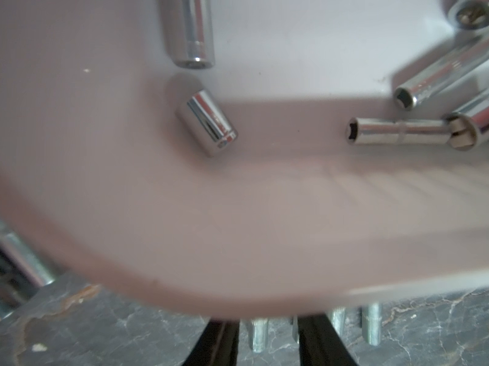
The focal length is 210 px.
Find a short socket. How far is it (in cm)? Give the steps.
Pixel: (200, 113)
Edges: (192, 134), (222, 111)
Apparent size = √((222 - 192)² + (134 - 111)²) = 38 px
True size ≈ 1.4 cm
Depth = focal length × true size / apparent size = 210 × 1.4 / 38 = 7.7 cm
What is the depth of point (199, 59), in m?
0.07
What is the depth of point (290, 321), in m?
0.13
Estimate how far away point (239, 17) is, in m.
0.08
